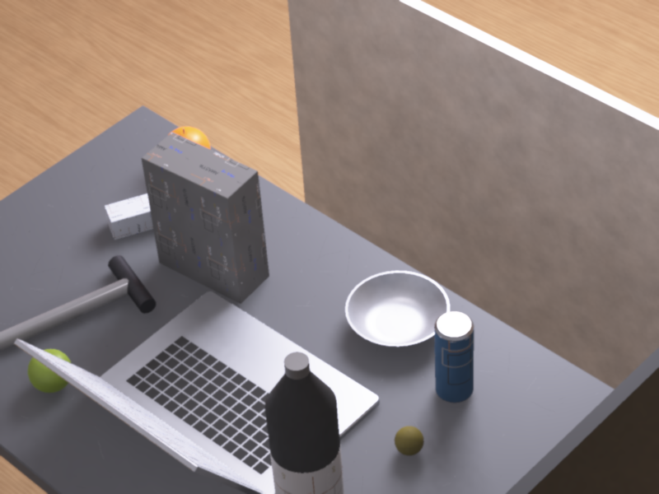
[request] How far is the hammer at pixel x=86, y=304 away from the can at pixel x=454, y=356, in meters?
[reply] Roughly 0.57m in a straight line.
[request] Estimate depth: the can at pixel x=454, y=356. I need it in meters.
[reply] Its depth is about 2.32m.
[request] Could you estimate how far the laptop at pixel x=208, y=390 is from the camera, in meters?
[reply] 2.42m from the camera.
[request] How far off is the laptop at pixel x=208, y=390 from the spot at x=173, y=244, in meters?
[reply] 0.26m or so.
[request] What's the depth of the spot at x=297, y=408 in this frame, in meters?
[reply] Somewhere near 2.06m.
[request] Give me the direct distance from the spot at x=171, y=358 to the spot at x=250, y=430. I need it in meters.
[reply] About 0.18m.
